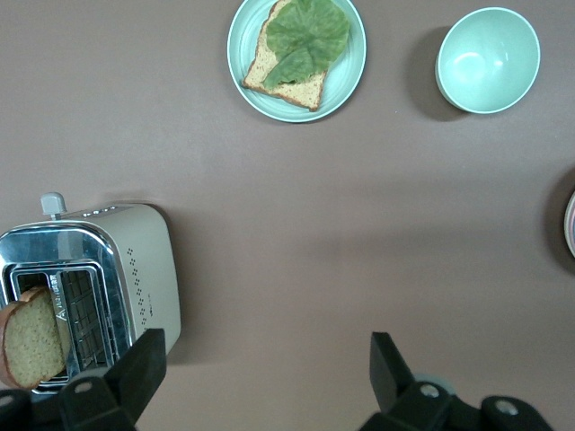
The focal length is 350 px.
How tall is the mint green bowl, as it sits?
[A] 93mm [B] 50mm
B
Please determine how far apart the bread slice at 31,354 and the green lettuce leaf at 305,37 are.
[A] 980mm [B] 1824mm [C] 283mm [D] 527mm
D
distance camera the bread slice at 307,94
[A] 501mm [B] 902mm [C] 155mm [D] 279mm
A
